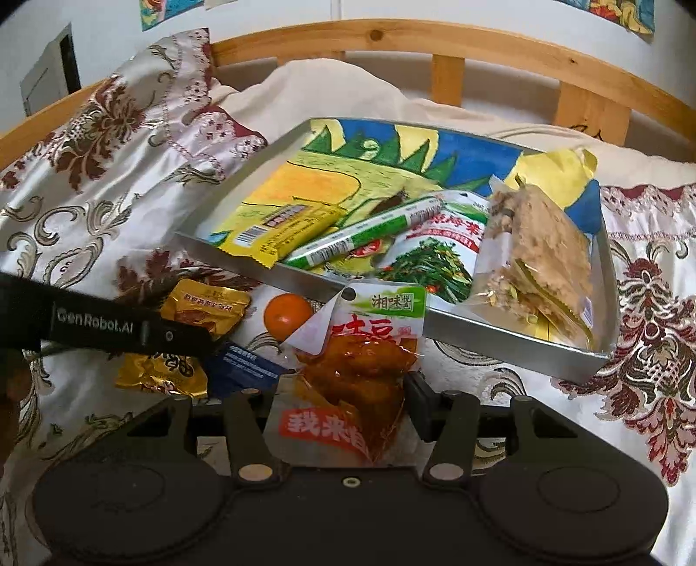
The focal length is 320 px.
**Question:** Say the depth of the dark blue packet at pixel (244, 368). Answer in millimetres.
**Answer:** I'd say 194 millimetres.

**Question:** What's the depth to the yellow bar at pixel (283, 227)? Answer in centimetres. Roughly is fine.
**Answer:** Roughly 24 centimetres from the viewpoint.

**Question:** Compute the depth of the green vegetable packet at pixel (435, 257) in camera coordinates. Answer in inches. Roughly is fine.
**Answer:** I'd estimate 8 inches.

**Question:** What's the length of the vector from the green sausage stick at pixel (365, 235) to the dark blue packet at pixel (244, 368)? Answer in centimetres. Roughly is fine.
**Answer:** My estimate is 13 centimetres.

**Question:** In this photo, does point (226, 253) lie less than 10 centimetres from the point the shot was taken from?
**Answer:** No.

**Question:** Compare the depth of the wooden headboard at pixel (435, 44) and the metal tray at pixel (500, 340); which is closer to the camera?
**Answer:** The metal tray is in front.

